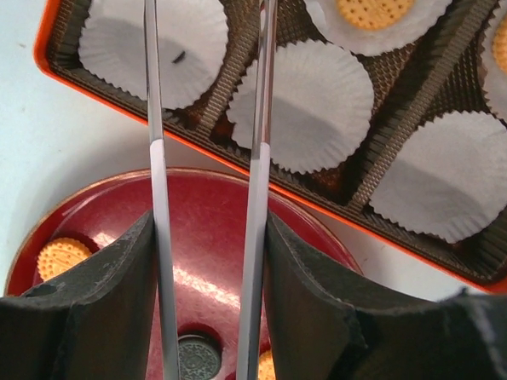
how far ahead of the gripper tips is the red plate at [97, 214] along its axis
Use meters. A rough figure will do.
0.08 m
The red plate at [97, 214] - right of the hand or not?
Nope
